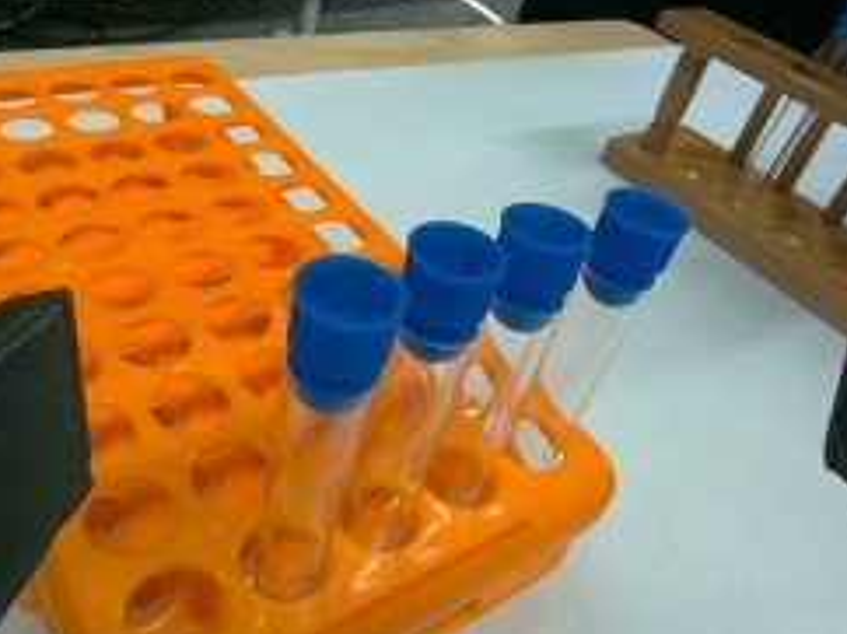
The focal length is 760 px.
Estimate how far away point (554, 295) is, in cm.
13.4
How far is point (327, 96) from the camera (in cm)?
42.1
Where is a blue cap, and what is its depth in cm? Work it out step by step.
Position in the image: (344, 288)
Edges: (334, 412), (354, 256)
Size in the image = sqrt((354 - 334)^2 + (412 - 256)^2) = 157 px
Physical size ≈ 2.3 cm
Depth = focal length * physical size / size in the image = 760 * 2.3 / 157 = 11.1 cm
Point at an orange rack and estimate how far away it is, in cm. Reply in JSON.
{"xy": [103, 180], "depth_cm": 23.9}
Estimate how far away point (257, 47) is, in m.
0.507
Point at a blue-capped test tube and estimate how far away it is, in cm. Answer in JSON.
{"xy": [540, 232], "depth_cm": 13.4}
